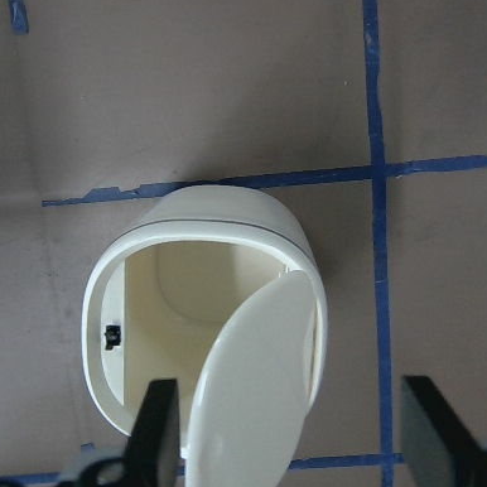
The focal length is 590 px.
how far is the raised lid at (254, 387) off the gripper centerline, left or right? Use mm. Number only. Use signs: + is right.
Answer:
-8
find the forward offset of the raised lid at (254, 387) from the fingertips along the gripper's pointing direction
Use mm. Number only.
Answer:
93
